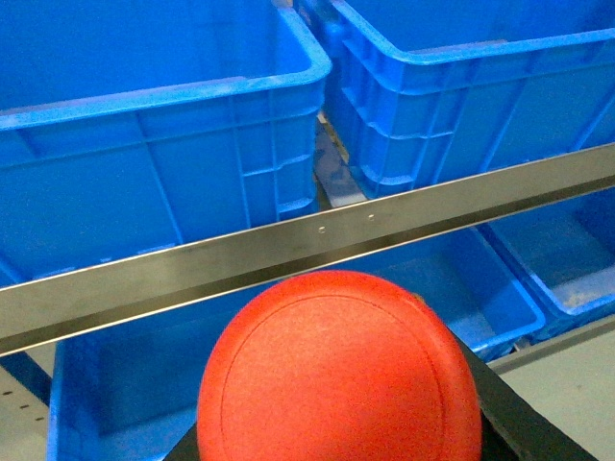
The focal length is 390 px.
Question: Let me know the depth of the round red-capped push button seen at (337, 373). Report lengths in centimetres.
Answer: About 6.3 centimetres.

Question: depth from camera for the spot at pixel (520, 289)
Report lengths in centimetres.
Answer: 80.7 centimetres or so.

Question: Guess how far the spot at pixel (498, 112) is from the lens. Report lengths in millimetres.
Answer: Maybe 376 millimetres.

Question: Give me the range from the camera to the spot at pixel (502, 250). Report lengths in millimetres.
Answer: That's 853 millimetres.

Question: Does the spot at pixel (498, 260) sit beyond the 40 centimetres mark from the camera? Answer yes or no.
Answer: yes

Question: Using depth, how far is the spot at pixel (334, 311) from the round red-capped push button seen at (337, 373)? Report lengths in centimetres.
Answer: Estimated: 1.0 centimetres.

